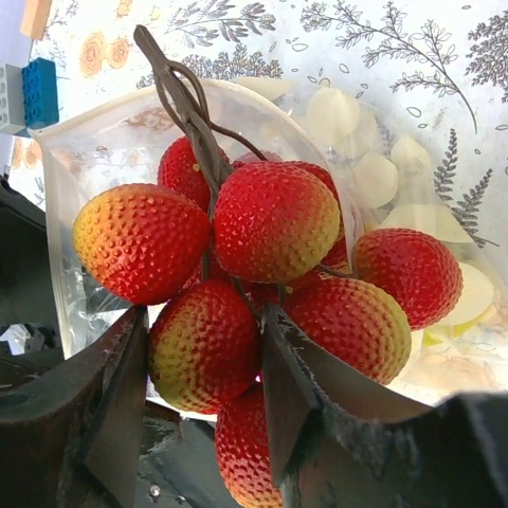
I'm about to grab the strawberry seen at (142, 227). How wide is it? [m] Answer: Best guess: 0.036 m.
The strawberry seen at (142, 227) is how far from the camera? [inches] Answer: Depth: 4.9 in.
